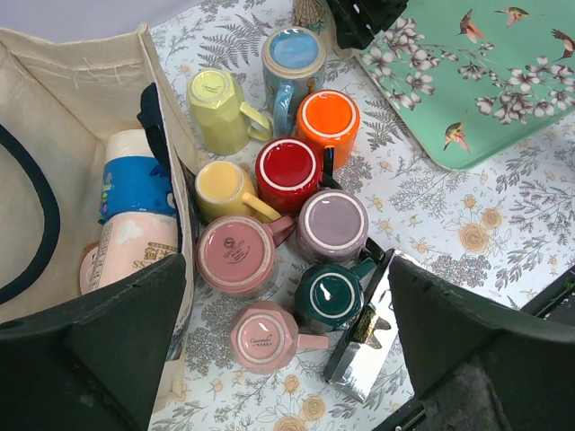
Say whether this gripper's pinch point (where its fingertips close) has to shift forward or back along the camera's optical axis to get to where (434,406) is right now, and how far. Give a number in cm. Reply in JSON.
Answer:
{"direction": "back", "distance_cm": 4.8}

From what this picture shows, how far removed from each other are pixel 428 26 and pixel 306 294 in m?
0.519

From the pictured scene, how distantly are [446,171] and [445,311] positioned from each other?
48.0cm

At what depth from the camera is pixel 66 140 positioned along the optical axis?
401 mm

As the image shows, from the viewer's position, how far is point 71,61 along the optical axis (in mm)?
298

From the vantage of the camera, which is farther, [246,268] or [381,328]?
[381,328]

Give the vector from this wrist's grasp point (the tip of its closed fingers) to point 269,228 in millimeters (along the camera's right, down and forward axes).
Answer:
(-20, -8, 243)

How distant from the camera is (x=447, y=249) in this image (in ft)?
1.607

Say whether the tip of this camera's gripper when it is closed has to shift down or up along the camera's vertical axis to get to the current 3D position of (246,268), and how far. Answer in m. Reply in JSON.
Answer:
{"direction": "down", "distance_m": 0.032}

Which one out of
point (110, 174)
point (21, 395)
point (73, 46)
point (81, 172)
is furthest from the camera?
point (81, 172)

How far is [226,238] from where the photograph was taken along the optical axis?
0.379m

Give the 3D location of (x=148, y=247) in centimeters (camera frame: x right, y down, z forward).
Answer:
(-14.4, 2.9, 36.0)

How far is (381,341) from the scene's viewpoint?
0.417 metres

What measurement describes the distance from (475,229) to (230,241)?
13.82 inches

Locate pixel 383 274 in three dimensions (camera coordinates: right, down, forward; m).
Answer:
(0.118, 0.069, 0.437)

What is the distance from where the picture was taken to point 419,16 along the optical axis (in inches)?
23.69

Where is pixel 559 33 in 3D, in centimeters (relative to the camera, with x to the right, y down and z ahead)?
(45.8, -31.4, 58.9)

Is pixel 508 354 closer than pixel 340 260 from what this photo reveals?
Yes

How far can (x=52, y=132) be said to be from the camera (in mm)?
375

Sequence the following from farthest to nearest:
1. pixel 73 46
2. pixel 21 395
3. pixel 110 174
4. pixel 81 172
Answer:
pixel 81 172
pixel 110 174
pixel 73 46
pixel 21 395

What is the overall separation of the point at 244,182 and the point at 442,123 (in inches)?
13.21

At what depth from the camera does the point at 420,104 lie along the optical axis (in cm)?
55.2

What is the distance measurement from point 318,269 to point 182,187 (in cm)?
16.4

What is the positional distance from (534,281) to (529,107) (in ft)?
0.909

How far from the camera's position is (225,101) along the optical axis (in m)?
0.436

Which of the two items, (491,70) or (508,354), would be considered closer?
(508,354)

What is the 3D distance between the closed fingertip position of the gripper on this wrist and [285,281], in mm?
336
